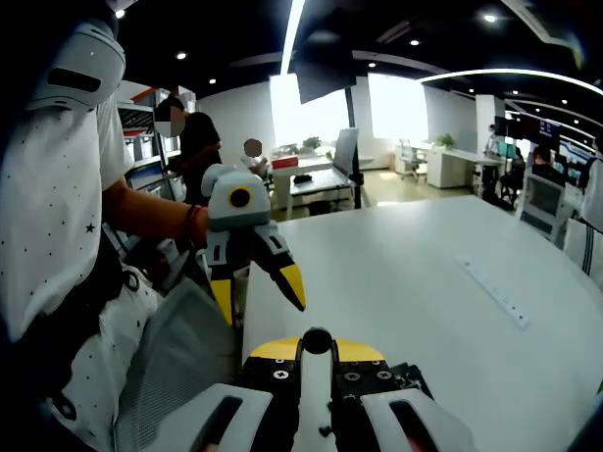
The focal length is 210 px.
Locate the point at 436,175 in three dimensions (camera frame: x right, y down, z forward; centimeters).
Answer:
(259.4, -103.5, 333.3)

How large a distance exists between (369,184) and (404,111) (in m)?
2.419

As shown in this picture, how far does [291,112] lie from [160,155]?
323.3 centimetres

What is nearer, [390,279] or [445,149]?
[390,279]

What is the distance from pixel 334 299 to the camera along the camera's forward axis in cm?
43.8

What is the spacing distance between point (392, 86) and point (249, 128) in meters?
3.587

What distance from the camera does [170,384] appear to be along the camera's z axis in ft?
0.632

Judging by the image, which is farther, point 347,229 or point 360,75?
point 360,75

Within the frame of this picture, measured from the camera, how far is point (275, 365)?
0.072 metres

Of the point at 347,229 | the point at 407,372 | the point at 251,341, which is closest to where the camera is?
the point at 407,372

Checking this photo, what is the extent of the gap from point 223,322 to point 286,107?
4.588m

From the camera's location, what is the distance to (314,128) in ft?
13.895

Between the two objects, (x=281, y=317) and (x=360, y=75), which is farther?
(x=360, y=75)

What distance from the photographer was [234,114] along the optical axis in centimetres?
400.0

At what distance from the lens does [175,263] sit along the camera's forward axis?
1701mm

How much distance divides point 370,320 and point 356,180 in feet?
2.497

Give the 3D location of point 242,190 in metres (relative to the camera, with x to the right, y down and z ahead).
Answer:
(-0.068, -0.041, 0.231)

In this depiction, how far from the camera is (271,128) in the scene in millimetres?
4183

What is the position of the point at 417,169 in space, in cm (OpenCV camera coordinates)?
(254.5, -130.7, 399.8)

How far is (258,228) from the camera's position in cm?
26.0

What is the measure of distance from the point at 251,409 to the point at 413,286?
0.484 meters

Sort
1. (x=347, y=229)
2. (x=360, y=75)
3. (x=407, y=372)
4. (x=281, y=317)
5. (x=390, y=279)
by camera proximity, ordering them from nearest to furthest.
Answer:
(x=407, y=372)
(x=281, y=317)
(x=390, y=279)
(x=347, y=229)
(x=360, y=75)

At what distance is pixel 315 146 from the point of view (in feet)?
10.966
